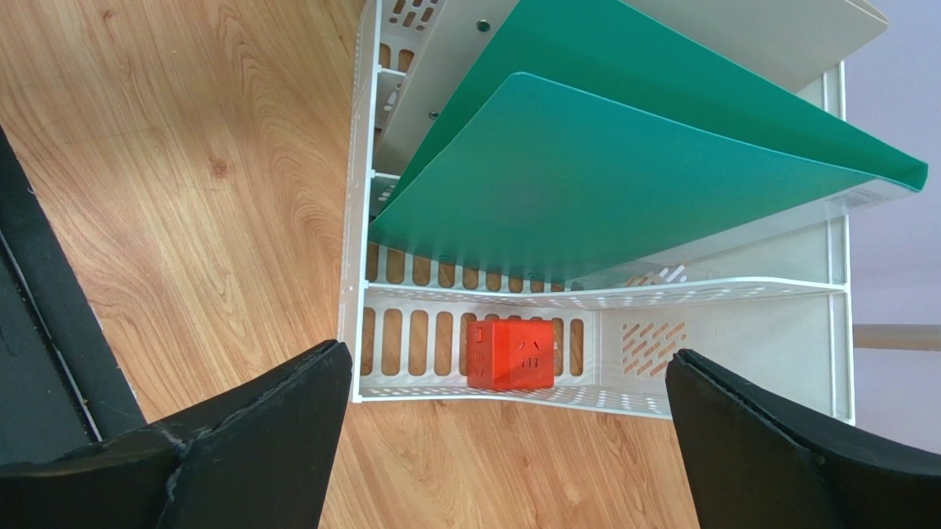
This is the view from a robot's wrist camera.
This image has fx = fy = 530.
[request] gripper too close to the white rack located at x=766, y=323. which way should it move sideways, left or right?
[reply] left
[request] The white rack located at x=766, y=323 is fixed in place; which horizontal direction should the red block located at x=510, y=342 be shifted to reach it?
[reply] right
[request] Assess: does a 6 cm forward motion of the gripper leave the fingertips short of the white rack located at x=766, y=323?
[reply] yes
